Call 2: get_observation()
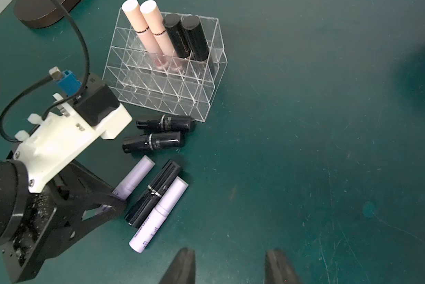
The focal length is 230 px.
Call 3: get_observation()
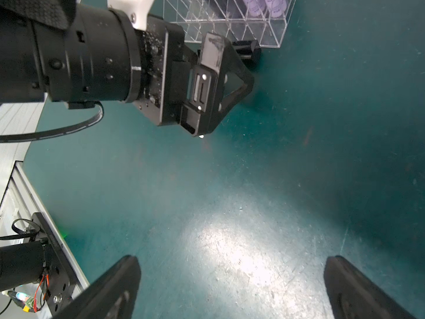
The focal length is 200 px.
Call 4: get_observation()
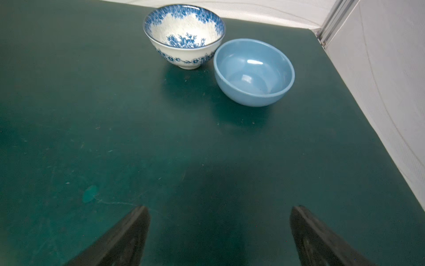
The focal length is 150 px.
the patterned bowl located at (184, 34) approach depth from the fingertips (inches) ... 10
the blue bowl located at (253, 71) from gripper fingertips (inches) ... 9
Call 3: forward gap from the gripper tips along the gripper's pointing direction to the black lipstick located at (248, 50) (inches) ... 7
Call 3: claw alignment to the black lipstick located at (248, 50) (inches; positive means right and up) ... 1, 3
